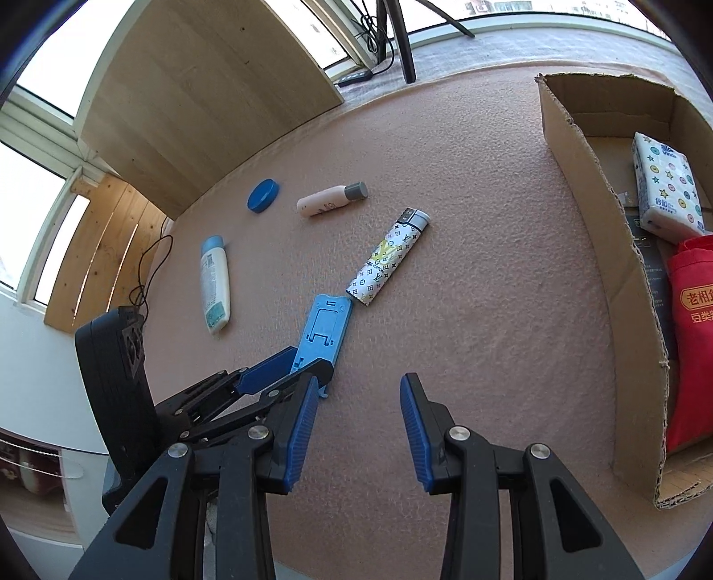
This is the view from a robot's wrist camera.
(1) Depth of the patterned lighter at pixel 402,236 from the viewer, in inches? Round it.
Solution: 8 inches.
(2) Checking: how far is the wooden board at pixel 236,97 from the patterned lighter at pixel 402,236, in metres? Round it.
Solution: 0.40 metres.
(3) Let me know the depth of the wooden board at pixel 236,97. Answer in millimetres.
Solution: 321 millimetres.
